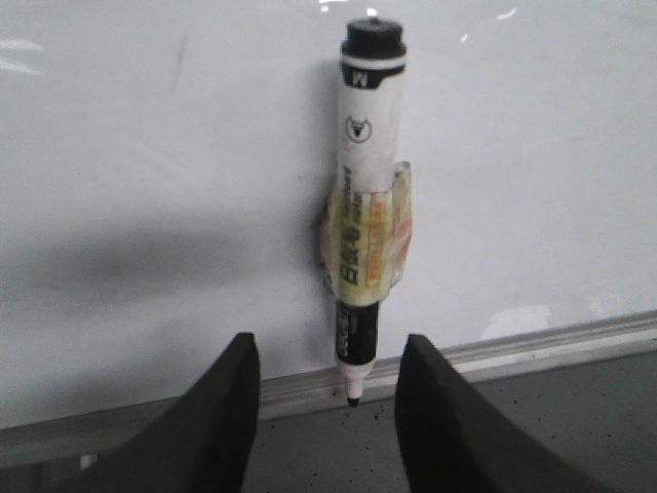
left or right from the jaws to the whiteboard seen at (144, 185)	left
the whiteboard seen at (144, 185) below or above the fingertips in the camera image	above
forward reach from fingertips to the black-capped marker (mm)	31
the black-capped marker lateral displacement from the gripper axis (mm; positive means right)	+10
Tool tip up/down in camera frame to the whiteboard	up
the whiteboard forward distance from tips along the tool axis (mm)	51
